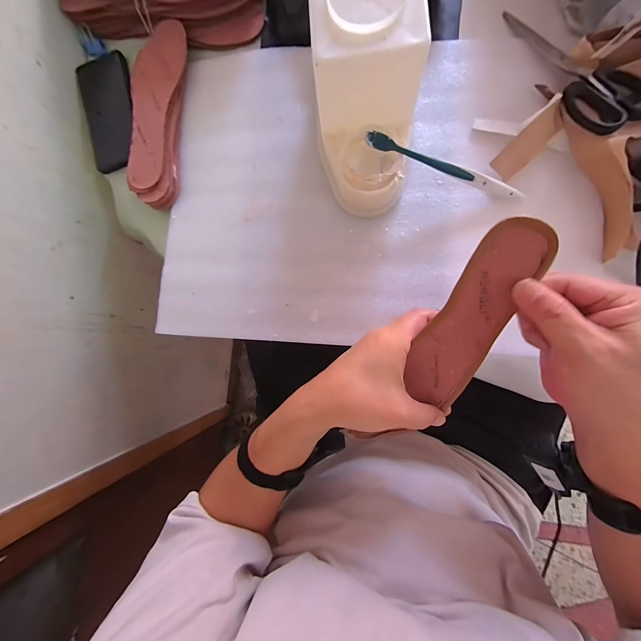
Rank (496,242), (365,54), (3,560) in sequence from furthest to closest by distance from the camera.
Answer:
(3,560) > (365,54) > (496,242)

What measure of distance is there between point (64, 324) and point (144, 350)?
0.162 meters

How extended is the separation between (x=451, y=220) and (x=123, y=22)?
54.2cm

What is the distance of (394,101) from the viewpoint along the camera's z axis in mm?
267

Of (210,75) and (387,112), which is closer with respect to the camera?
(387,112)

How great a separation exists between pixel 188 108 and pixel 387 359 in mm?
415

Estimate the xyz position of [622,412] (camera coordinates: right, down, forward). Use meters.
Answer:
(0.209, 0.064, 0.196)

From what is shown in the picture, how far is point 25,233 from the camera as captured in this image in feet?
1.230

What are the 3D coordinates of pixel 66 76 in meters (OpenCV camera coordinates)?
(-0.367, -0.353, 0.408)

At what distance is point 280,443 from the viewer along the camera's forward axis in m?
0.262

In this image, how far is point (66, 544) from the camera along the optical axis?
0.452m

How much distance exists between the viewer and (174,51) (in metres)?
0.379

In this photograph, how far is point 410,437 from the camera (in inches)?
16.33

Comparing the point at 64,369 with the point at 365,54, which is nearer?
the point at 365,54

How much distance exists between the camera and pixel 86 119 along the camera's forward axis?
17.36 inches

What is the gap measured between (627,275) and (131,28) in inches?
28.49

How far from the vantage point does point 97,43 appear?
42.0 centimetres

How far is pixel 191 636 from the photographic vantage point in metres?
0.207

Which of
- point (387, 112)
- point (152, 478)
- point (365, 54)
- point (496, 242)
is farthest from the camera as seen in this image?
point (152, 478)

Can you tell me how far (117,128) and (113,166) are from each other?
0.328ft

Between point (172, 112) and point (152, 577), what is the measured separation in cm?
52.5

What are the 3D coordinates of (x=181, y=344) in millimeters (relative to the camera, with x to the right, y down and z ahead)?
(-347, 60, 703)
